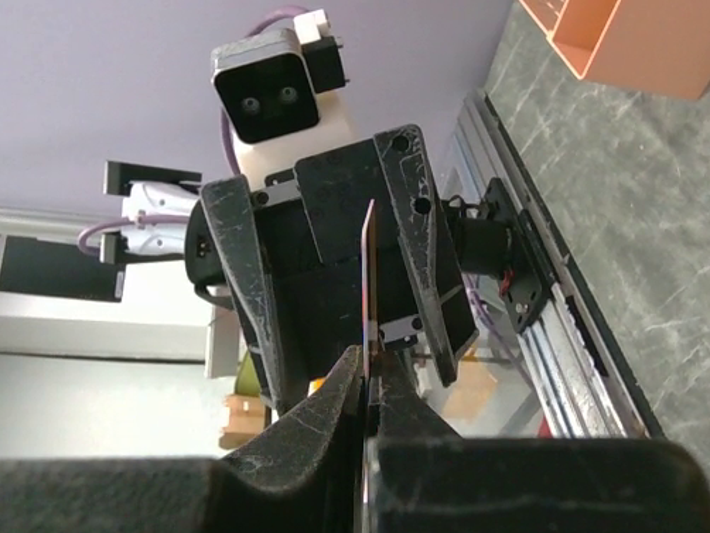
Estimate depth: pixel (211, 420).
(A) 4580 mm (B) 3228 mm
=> (B) 3228 mm
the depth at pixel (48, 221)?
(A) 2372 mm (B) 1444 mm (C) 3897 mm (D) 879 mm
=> (D) 879 mm
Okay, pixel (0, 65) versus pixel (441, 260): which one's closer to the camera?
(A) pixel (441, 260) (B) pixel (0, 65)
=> (A) pixel (441, 260)
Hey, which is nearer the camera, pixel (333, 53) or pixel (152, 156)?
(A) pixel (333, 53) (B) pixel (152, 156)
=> (A) pixel (333, 53)
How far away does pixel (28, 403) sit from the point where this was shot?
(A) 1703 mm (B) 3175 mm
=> (B) 3175 mm
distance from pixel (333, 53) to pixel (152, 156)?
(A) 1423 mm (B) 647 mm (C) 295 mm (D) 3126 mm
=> (B) 647 mm
